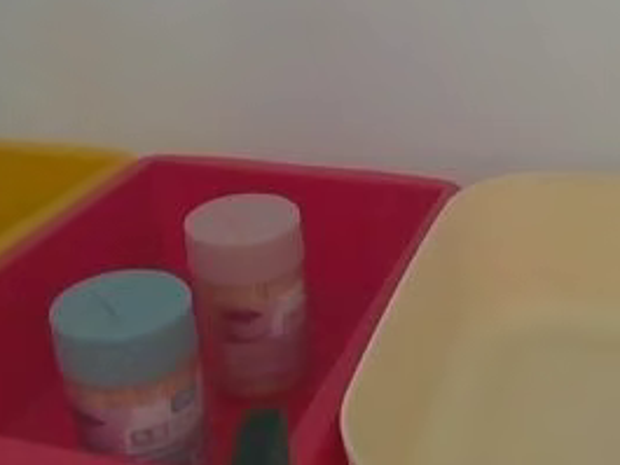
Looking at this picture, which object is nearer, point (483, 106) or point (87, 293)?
point (87, 293)

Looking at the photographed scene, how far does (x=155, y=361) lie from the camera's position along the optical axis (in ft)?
1.06

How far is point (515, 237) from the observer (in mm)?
443

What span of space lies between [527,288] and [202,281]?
165 millimetres

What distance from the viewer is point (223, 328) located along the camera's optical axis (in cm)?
39.4

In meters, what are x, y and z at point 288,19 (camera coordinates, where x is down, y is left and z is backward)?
(-0.117, 0.011, -0.509)

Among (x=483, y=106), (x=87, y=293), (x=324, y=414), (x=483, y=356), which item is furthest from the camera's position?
(x=483, y=106)

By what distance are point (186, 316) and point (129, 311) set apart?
0.02 metres

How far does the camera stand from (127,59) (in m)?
0.55

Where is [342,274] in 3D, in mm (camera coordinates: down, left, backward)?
(21, -18, -471)

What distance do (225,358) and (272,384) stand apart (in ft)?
0.08

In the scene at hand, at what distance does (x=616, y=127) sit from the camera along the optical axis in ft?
1.55

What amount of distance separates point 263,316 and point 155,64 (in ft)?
0.71

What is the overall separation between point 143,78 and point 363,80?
0.13m

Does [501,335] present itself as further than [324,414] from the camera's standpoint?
Yes

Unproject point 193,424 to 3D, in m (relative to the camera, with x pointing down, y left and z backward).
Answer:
(0.069, 0.041, -0.343)

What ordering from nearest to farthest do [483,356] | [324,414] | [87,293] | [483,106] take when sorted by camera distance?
[324,414]
[87,293]
[483,356]
[483,106]

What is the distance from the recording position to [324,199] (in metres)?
0.47

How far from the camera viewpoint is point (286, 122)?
53.5cm

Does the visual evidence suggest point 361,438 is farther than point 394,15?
No

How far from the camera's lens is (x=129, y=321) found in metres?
0.33

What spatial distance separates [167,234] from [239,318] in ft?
0.40

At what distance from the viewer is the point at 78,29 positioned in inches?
21.87
